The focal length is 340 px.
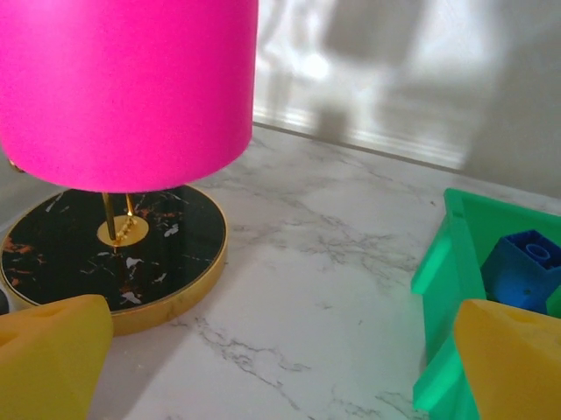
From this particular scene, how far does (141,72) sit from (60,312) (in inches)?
2.48

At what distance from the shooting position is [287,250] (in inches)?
11.48

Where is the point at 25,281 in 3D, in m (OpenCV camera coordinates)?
(-0.156, 0.045, 0.209)

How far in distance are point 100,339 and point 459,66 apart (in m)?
0.454

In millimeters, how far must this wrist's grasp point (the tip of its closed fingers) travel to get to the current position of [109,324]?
49

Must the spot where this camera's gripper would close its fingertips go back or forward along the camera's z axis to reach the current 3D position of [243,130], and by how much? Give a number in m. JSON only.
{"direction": "forward", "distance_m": 0.030}

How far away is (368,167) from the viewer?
17.07 inches

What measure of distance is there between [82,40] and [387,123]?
1.425 ft

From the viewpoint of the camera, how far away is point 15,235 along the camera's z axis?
0.777 ft

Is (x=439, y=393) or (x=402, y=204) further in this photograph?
(x=402, y=204)

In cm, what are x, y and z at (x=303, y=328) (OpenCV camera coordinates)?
(1.7, 8.1, 23.2)

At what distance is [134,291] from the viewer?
0.215 m

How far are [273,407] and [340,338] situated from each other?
2.54 inches

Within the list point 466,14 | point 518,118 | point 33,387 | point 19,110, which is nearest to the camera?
point 33,387

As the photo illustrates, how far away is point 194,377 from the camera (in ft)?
0.643

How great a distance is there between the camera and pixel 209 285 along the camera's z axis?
24.4 centimetres

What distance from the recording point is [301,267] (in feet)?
0.913

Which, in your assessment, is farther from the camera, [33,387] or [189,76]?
[189,76]

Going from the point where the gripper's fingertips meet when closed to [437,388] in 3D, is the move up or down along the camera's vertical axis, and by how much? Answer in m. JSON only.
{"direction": "down", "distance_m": 0.062}

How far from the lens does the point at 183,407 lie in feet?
0.599

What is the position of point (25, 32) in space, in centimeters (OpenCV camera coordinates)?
(-6.1, -4.2, 8.1)

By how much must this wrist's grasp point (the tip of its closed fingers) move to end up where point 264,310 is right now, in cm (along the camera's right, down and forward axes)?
(-1.1, 4.1, 14.4)

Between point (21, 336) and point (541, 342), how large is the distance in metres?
0.105

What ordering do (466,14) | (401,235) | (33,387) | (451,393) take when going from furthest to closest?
1. (466,14)
2. (401,235)
3. (451,393)
4. (33,387)

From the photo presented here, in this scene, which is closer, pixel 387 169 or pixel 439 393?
pixel 439 393

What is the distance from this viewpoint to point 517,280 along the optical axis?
206mm

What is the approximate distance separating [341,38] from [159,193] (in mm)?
295
